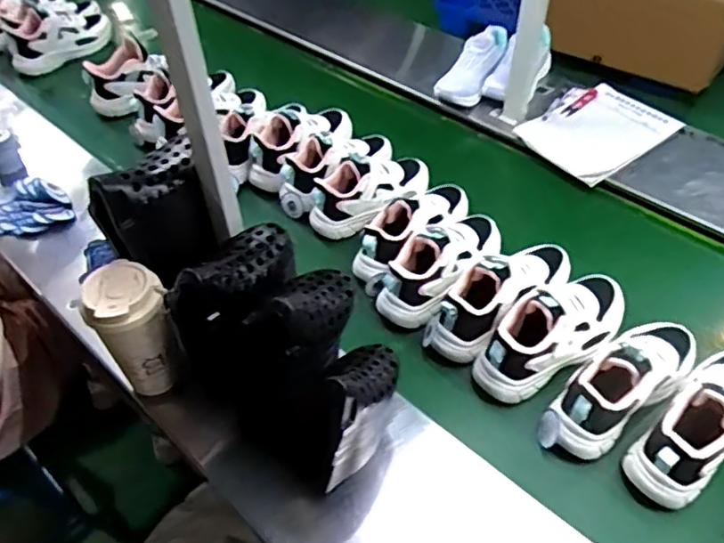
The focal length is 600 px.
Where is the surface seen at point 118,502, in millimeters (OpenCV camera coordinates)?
(-667, 634, 1648)

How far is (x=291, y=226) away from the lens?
1.02 m

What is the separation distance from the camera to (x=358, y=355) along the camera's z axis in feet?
2.15

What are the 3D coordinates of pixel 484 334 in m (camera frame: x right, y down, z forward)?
(0.163, 0.084, 0.800)

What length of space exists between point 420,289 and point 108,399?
1020 millimetres

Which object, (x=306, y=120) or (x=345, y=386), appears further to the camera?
(x=306, y=120)

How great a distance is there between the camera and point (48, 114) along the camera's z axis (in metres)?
1.37

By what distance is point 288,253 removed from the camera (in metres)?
0.68

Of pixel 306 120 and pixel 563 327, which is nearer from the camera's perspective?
pixel 563 327

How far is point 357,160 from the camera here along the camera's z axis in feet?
3.16

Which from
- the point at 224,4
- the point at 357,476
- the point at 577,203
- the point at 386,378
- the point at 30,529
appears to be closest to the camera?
the point at 386,378

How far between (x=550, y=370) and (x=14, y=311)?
0.91 meters

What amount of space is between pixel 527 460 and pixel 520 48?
69.7 centimetres

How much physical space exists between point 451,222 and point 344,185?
0.618 ft

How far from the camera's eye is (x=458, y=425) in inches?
32.32

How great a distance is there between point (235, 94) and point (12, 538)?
1.12m

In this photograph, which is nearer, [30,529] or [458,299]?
[458,299]

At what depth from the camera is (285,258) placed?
0.68 meters

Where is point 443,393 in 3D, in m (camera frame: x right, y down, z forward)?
(0.112, 0.168, 0.830)

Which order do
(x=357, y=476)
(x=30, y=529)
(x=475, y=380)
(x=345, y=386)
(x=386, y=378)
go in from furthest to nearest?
(x=30, y=529)
(x=475, y=380)
(x=357, y=476)
(x=386, y=378)
(x=345, y=386)

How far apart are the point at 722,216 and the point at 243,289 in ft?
2.76

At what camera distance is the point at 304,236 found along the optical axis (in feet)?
3.31

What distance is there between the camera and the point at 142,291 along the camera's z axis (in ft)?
2.19
